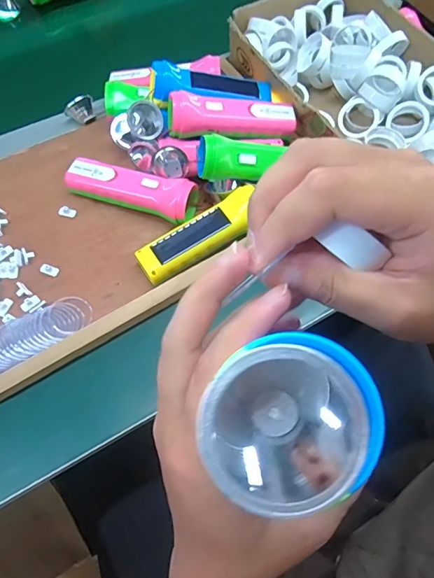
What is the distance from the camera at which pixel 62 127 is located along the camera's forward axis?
0.57 metres

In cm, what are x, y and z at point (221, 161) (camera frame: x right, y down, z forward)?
(0.5, -14.5, 46.6)

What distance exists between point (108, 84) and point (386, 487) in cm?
57.5

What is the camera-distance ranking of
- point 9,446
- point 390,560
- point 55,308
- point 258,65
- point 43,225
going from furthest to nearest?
point 258,65 → point 43,225 → point 55,308 → point 9,446 → point 390,560

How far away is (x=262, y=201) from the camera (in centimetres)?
17.1

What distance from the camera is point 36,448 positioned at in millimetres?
399

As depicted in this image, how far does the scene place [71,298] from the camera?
1.491 feet

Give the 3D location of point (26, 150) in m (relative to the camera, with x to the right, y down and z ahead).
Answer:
(-0.254, -0.185, 0.548)

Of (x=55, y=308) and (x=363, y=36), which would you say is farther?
(x=363, y=36)

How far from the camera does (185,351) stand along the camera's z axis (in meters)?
0.16

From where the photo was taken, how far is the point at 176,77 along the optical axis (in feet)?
1.64

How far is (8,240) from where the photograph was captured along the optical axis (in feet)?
1.57

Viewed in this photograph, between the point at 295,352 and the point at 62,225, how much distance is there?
44.5 cm

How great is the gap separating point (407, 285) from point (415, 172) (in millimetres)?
43

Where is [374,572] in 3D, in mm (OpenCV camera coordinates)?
(116, 209, 303)

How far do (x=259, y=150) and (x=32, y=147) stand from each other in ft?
1.01

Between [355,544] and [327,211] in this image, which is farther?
[355,544]

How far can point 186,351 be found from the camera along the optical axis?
6.48 inches

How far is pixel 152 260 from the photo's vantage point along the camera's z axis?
44.5cm

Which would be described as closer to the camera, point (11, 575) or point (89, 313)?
point (89, 313)

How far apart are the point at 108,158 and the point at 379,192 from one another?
460mm

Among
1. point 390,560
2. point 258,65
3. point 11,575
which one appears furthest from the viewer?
point 11,575

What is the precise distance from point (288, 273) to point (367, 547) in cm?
26.5
